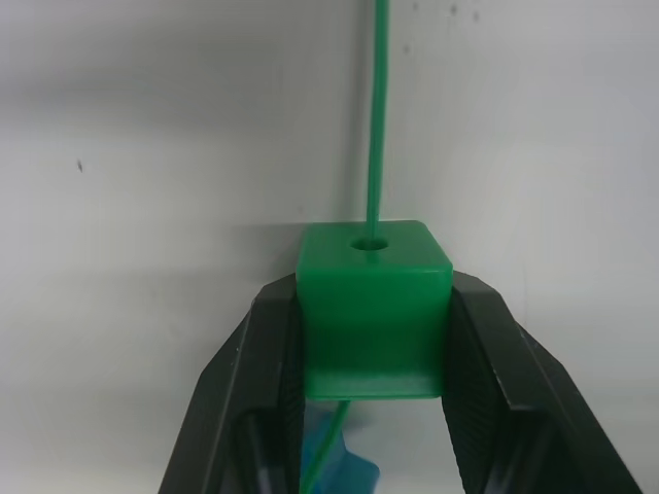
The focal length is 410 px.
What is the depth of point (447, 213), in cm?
9.1
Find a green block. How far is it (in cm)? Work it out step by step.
Position in the image: (374, 306)
Endpoints: (301, 312), (447, 308)
Size in the image = sqrt((447 - 301)^2 + (312 - 308)^2) = 146 px
Actual size: about 2.7 cm
Distance from the camera = focal length * actual size / size in the image = 410 * 2.7 / 146 = 7.6 cm
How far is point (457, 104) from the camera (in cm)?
8.2
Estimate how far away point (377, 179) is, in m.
0.086
